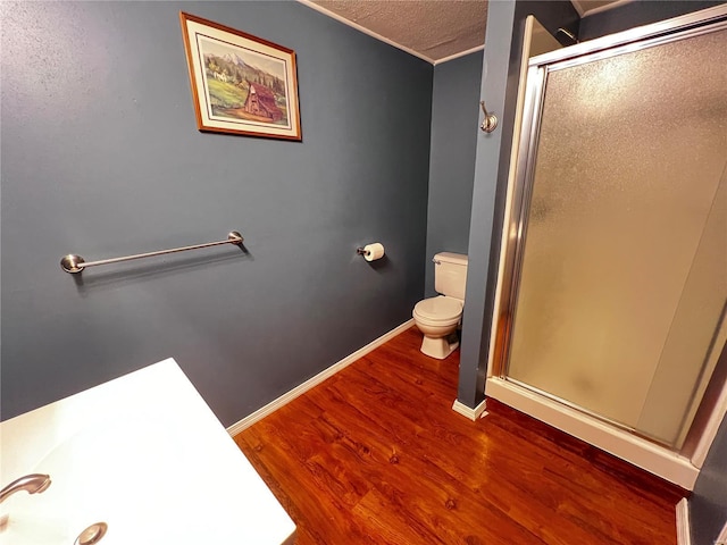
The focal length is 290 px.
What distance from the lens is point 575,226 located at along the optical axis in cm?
130

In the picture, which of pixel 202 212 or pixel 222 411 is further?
pixel 222 411

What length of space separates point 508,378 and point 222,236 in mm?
1690

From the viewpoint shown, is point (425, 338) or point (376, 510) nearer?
point (376, 510)

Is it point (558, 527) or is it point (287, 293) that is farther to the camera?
point (287, 293)

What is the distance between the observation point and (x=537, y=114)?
1.26m

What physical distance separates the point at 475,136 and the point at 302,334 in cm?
183

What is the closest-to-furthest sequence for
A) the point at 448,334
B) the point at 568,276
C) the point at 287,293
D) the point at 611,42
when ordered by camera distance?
the point at 611,42
the point at 568,276
the point at 287,293
the point at 448,334

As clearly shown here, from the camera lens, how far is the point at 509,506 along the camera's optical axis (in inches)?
47.8

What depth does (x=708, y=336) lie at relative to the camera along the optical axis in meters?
1.09

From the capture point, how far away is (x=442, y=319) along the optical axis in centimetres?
201

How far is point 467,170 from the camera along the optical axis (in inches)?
86.5

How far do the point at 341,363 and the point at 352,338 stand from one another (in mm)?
193

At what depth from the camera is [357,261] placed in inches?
79.0

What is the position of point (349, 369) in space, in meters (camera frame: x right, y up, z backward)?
(-0.10, -0.70, -2.10)

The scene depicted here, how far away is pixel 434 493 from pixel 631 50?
1903mm

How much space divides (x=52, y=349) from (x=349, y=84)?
1.81 metres

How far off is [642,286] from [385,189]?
1.47 m

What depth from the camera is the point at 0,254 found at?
0.88m

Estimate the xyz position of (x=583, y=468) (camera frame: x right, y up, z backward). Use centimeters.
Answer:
(103, -92, -136)

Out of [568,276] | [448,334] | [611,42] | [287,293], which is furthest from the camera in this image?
[448,334]

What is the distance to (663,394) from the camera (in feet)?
4.04

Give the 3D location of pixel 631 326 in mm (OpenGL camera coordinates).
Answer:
(1161, -234, -1261)
